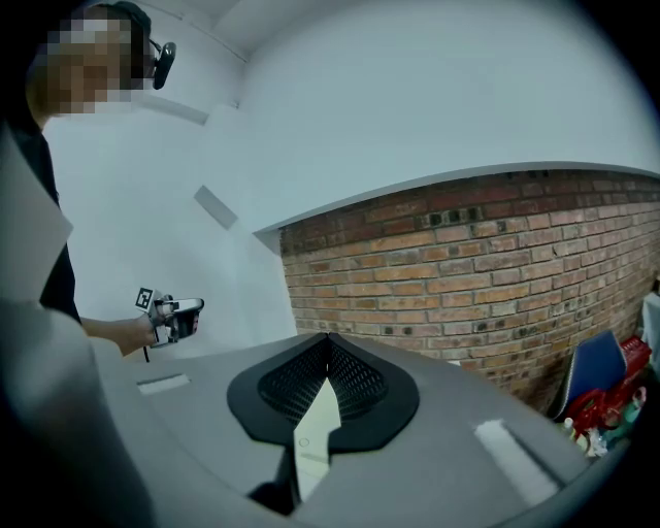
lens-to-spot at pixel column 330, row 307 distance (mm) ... 714
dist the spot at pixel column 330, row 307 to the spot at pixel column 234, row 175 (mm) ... 784
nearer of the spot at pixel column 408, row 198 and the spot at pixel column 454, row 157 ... spot at pixel column 454, row 157
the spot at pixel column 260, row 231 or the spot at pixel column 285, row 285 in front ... spot at pixel column 260, row 231
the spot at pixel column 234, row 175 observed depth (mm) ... 623
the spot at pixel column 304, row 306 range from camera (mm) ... 788
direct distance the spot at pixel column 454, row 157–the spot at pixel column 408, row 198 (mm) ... 214
